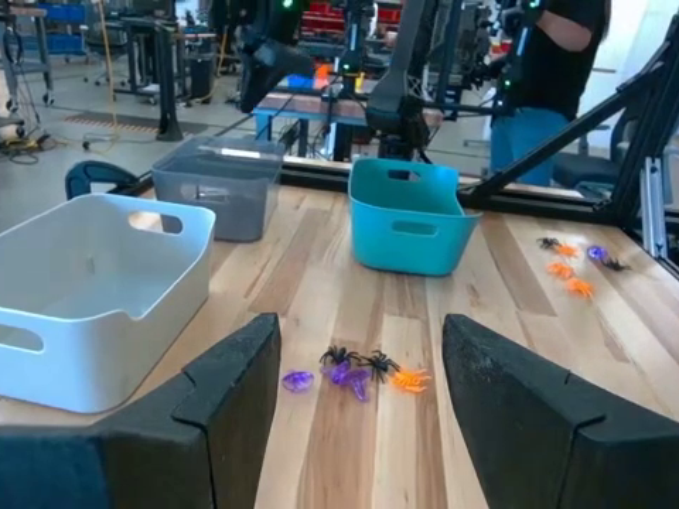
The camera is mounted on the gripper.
Compute the depth of the teal bin at x=413, y=226 in camera coordinates.
A. 48.2 cm B. 28.0 cm C. 83.2 cm
Answer: A.
Compute the depth of the white bin at x=61, y=304 in camera coordinates.
A. 25.7 cm B. 40.6 cm
Answer: B.
Compute the depth of the black spider at x=379, y=362 in camera coordinates.
A. 56.9 cm B. 87.1 cm C. 37.2 cm
Answer: C.
